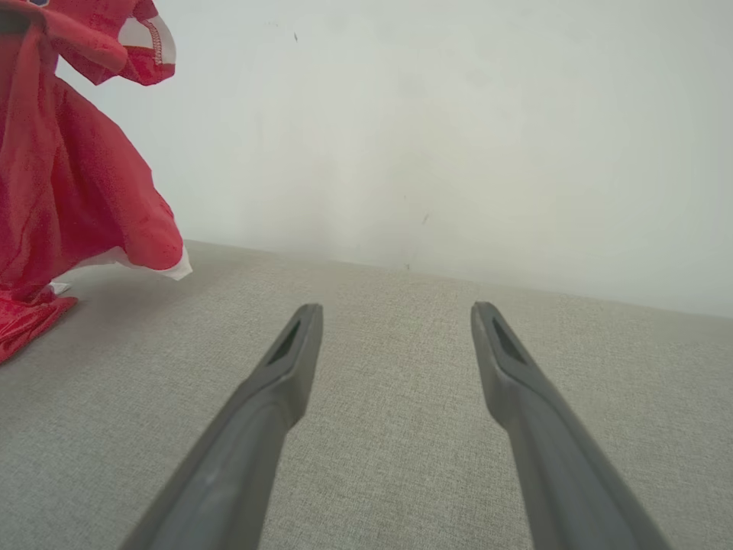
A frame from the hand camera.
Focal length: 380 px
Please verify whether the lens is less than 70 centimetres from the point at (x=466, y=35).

Yes

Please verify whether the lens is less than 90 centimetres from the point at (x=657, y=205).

Yes

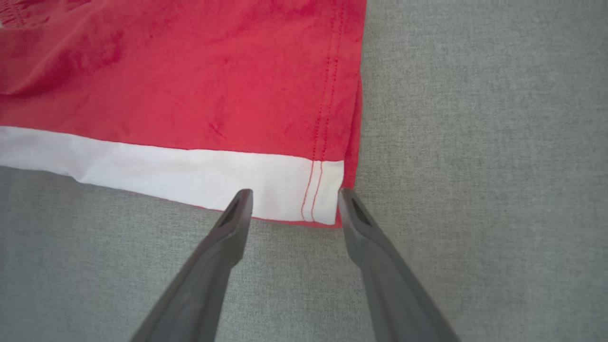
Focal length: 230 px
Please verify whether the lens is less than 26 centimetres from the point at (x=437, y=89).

Yes

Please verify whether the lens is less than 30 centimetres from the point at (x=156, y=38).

Yes

